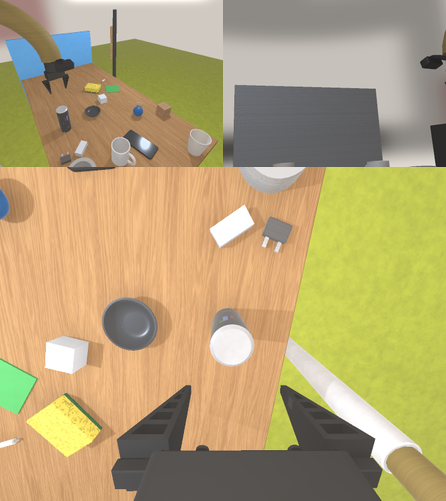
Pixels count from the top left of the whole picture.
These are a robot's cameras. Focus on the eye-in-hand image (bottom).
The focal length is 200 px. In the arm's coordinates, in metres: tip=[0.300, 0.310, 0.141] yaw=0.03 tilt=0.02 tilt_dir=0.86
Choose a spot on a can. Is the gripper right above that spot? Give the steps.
Can: pixel (230, 338)
Going straight down, the gripper lands at: (228, 343)
Offset right in the image ≈ 0.001 m
Offset up in the image ≈ 0.006 m
Image right, in the arm's axes = (cos(yaw), sin(yaw)) = (cos(0.03), sin(0.03)) = (1.000, 0.030)
Image up, in the arm's axes = (-sin(yaw), cos(yaw)) = (-0.030, 1.000)
Move = offset right × image right + offset up × image up = 0.001 × (1.000, 0.030) + 0.006 × (-0.030, 1.000) = (0.001, 0.006) m
New position = tip + move = (0.300, 0.310) + (0.001, 0.006) = (0.301, 0.316) m
Length of the move = √(0.001² + 0.006²) = 0.006 m
Lined up (within 0.02 m)? 0.006 < 0.02, so yes
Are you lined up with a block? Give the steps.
Block: pixel (232, 226)
Going straight down, the gripper lands at: (228, 343)
Offset right in the image ≈ 0.009 m
Offset up in the image ≈ 0.148 m
Image right, in the arm's axes = (cos(yaw), sin(yaw)) = (cos(0.03), sin(0.03)) = (1.000, 0.030)
Image up, in the arm's axes = (-sin(yaw), cos(yaw)) = (-0.030, 1.000)
Move = offset right × image right + offset up × image up = 0.009 × (1.000, 0.030) + 0.148 × (-0.030, 1.000) = (0.005, 0.148) m
New position = tip + move = (0.300, 0.310) + (0.005, 0.148) = (0.305, 0.458) m
Length of the move = √(0.005² + 0.148²) = 0.148 m
Lined up (within 0.02 m)? 0.148 ≥ 0.02, so no
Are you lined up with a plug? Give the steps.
Plug: pixel (276, 232)
Going straight down, the gripper lands at: (228, 343)
Offset right in the image ≈ 0.078 m
Offset up in the image ≈ 0.141 m
Image right, in the arm's axes = (cos(yaw), sin(yaw)) = (cos(0.03), sin(0.03)) = (1.000, 0.030)
Image up, in the arm's axes = (-sin(yaw), cos(yaw)) = (-0.030, 1.000)
Move = offset right × image right + offset up × image up = 0.078 × (1.000, 0.030) + 0.141 × (-0.030, 1.000) = (0.074, 0.143) m
New position = tip + move = (0.300, 0.310) + (0.074, 0.143) = (0.374, 0.453) m
Length of the move = √(0.074² + 0.143²) = 0.161 m
Lined up (within 0.02 m)? 0.161 ≥ 0.02, so no
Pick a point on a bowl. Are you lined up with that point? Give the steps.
Bowl: pixel (130, 324)
Going straight down, the gripper lands at: (228, 343)
Offset right in the image ≈ -0.170 m
Offset up in the image ≈ -0.006 m, ignoring height (the point only appears above the landing spot because of the viewpoint)
Image right, in the arm's axes = (cos(yaw), sin(yaw)) = (cos(0.03), sin(0.03)) = (1.000, 0.030)
Image up, in the arm's axes = (-sin(yaw), cos(yaw)) = (-0.030, 1.000)
Move = offset right × image right + offset up × image up = -0.170 × (1.000, 0.030) + (-0.006) × (-0.030, 1.000) = (-0.170, -0.011) m
New position = tip + move = (0.300, 0.310) + (-0.170, -0.011) = (0.130, 0.299) m
Length of the move = √((-0.170)² + (-0.011)²) = 0.170 m
Lined up (within 0.02 m)? 0.170 ≥ 0.02, so no
